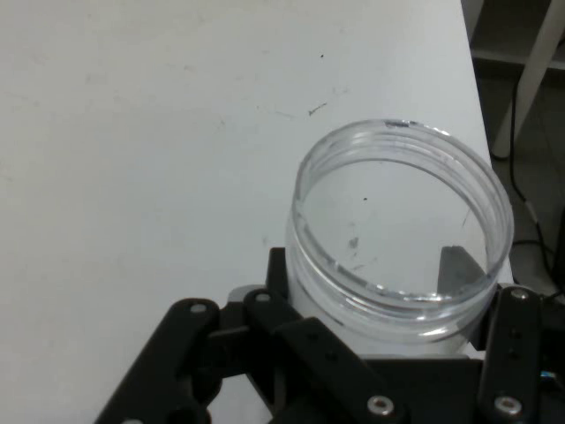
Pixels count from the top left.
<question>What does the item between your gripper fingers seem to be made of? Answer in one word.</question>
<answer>Plastic</answer>
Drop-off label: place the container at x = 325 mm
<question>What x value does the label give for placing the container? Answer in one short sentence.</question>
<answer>The label gives an x value of 325 mm.</answer>
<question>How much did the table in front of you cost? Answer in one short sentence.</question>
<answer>I can't tell the table's price from a photo.</answer>
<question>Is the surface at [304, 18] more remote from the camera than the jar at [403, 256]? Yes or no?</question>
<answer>Yes</answer>
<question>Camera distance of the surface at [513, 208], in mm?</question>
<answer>1095</answer>
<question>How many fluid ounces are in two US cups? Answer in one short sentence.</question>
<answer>Two US cups hold 16 US fluid ounces.</answer>
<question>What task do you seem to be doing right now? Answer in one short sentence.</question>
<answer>I seem to be gripping a clear, open container over or on a white table.</answer>
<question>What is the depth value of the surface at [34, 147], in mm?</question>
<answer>418</answer>
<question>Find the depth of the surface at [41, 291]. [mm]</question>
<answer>337</answer>
